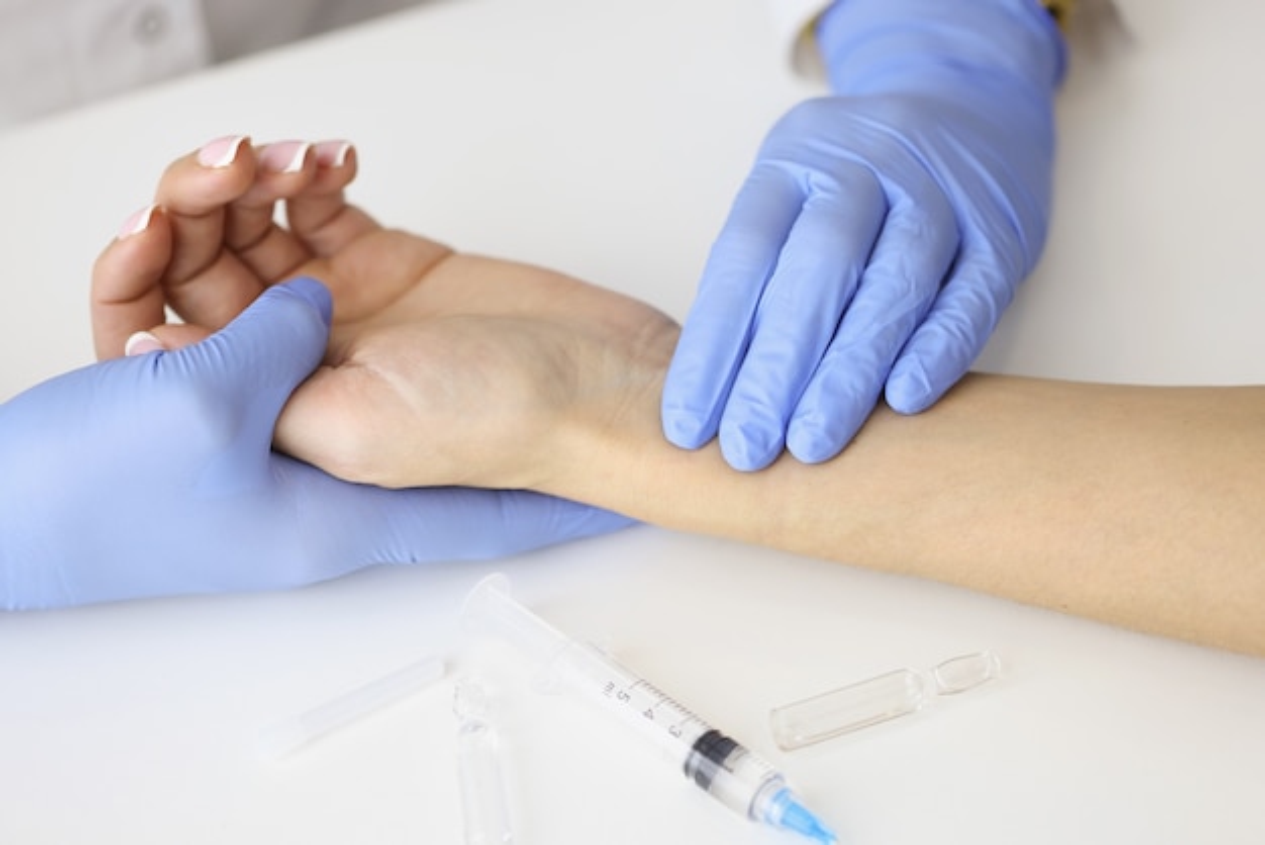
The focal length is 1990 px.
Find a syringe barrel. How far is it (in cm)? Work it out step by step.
Pixel: (669, 728)
Edges: (560, 649), (766, 793)
Size in the image = sqrt((766 - 560)^2 + (793 - 649)^2) = 251 px
True size: about 5.6 cm
Depth = focal length * true size / size in the image = 1990 * 5.6 / 251 = 44.4 cm
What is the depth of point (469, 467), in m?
0.505
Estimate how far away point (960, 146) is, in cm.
55.6
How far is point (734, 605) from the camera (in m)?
0.483
